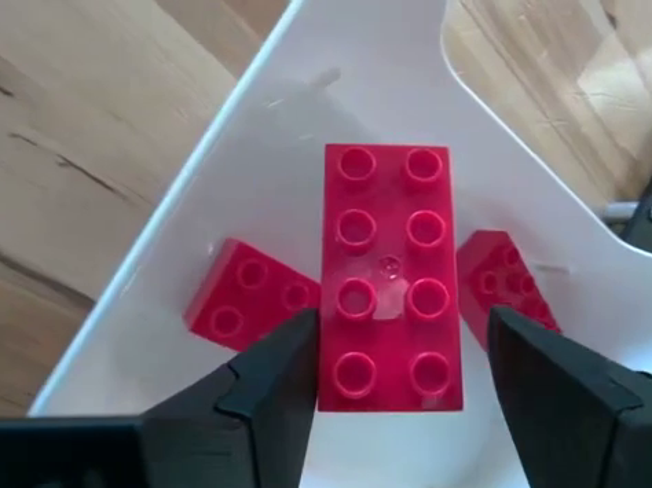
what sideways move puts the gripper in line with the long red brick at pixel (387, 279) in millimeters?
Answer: Left by 6 mm.
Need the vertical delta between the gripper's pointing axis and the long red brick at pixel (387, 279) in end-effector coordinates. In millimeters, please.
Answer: Up by 13 mm.
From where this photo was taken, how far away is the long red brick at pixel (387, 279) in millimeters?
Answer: 103 mm.
